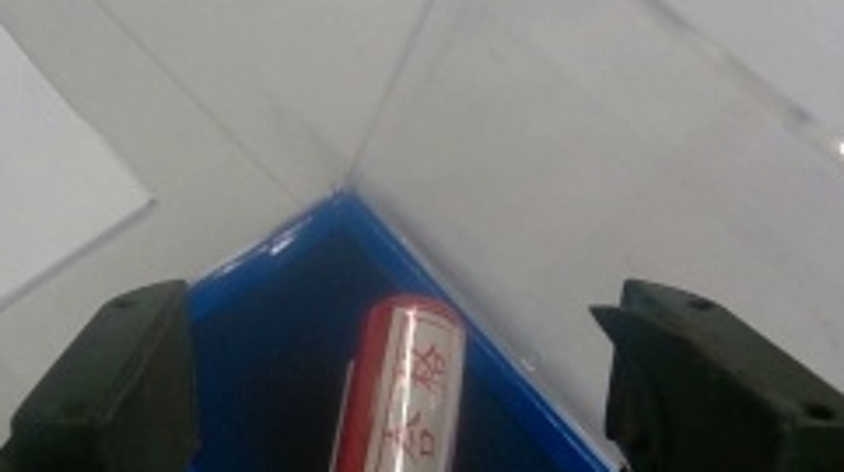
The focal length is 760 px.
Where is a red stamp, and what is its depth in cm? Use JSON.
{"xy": [397, 431], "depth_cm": 12.1}
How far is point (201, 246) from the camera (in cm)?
21.5
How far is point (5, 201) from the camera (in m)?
0.219
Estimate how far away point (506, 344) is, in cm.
20.3
